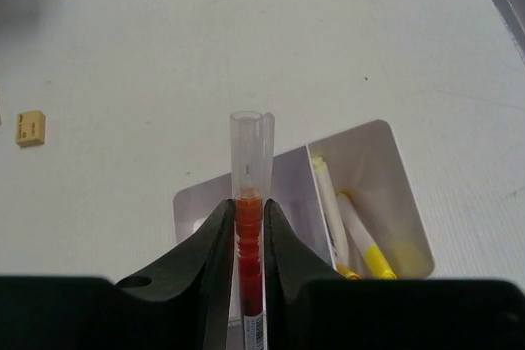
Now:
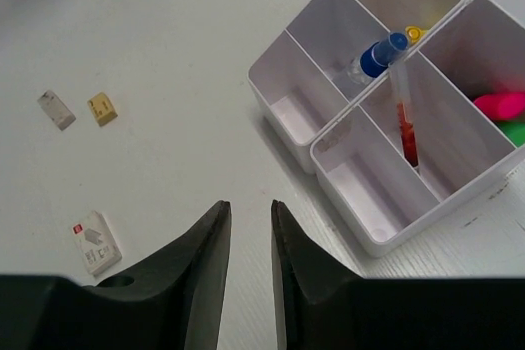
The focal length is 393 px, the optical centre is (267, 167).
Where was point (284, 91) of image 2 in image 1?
hidden
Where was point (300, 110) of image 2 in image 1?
hidden
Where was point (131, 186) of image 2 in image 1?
[17, 237]
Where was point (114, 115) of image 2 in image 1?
[39, 143]
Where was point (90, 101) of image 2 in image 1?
[20, 115]
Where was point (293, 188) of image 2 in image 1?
hidden
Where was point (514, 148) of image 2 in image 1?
out of view
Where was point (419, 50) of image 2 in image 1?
hidden
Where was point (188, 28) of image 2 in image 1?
[165, 76]
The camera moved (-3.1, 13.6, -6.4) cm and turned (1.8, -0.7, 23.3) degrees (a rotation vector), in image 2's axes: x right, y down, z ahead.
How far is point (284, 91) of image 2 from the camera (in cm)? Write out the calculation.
Match in image 1: hidden, so can't triangulate
Estimated depth ≈ 40.2 cm
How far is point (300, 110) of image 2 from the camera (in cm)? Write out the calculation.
Match in image 1: hidden, so can't triangulate
Estimated depth ≈ 40.0 cm
